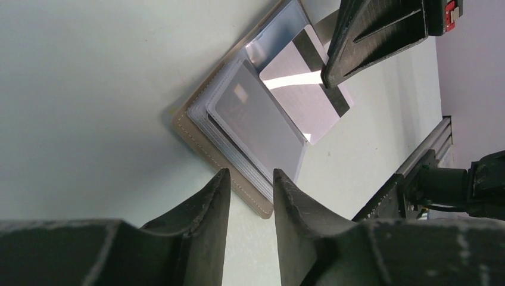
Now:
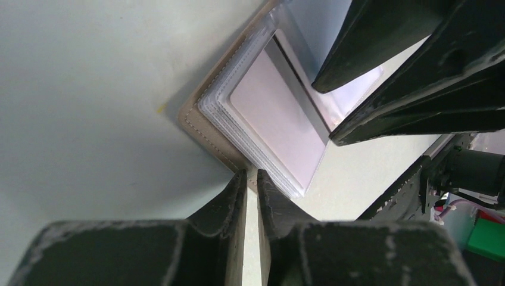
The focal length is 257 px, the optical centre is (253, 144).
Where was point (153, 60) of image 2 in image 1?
[154, 76]
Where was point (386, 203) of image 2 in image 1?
[369, 215]
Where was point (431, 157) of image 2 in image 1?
[404, 175]
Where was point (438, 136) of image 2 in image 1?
[407, 157]
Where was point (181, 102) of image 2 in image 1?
[176, 111]
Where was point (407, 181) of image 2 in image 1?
[385, 196]
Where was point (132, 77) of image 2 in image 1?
[137, 89]
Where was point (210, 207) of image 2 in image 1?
on the gripper
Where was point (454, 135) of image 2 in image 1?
[422, 155]
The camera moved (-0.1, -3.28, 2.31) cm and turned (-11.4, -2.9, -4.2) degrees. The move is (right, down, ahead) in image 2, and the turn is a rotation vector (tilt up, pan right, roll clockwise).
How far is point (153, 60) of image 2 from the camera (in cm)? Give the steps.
Match in image 1: (154, 76)
Lens distortion: small
Without the rotation = (154, 76) rotated by (11.4, 2.9, 4.2) degrees = (169, 12)
Disparity in y = 12 - 60 = -48 px
Pixels from centre = 12 - 144 = -132 px
Depth = (focal length * move down - pixels from centre * move ahead) / disparity = (257 * (-3.28) - (-132) * 2.31) / (-48) = (-842.96 - (-304.92)) / (-48) = -538.04 / (-48) = 11.2 cm
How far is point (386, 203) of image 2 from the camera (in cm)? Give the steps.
Match in image 1: (369, 215)
Lens distortion: small
Without the rotation = (369, 215) rotated by (11.4, 2.9, 4.2) degrees = (377, 172)
Disparity in y = 172 - 203 = -31 px
Pixels from centre = 172 - 144 = 28 px
Depth = (focal length * move down - pixels from centre * move ahead) / disparity = (257 * (-3.28) - 28 * 2.31) / (-31) = (-842.96 - 64.68) / (-31) = -907.64 / (-31) = 29.3 cm
